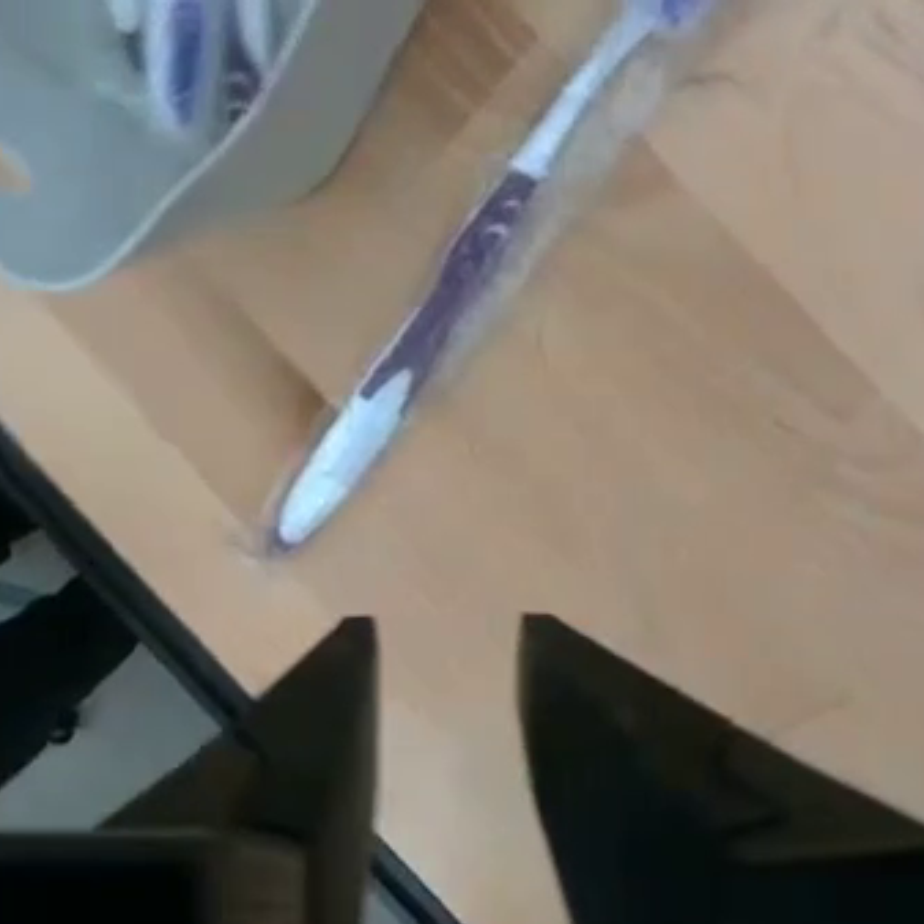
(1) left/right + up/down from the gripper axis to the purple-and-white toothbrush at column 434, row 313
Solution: Right: 0.8 centimetres, then up: 2.3 centimetres.
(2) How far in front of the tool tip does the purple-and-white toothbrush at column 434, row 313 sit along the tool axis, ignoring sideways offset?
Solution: 11.9 centimetres.
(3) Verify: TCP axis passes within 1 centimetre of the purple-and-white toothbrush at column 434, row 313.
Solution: No.
